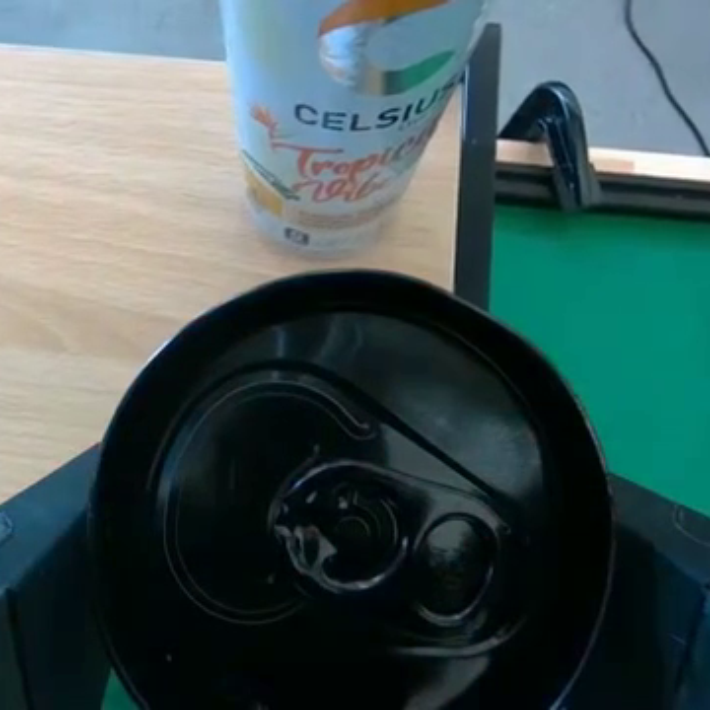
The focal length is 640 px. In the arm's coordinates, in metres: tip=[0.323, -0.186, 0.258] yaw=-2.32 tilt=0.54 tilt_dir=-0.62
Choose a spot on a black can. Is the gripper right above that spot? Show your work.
Black can: pixel (352, 521)
Going straight down, the gripper lands at: (334, 464)
Gap right in the picture ≈ 0.001 m
Gap up in the picture ≈ -0.007 m
Picture right, in the arm's axes = (cos(yaw), sin(yaw)) = (cos(-2.32), sin(-2.32)) = (-0.681, -0.732)
Picture up, in the arm's axes = (-sin(yaw), cos(yaw)) = (0.732, -0.681)
Move = gap right × picture right + gap up × picture up = 0.001 × (-0.681, -0.732) + (-0.007) × (0.732, -0.681) = (-0.006, 0.004) m
Target = tip + move = (0.323, -0.186) + (-0.006, 0.004) = (0.317, -0.182) m
Length of the move = √((-0.006)² + 0.004²) = 0.007 m
Lined up (within 0.02 m)? 0.007 < 0.02, so yes
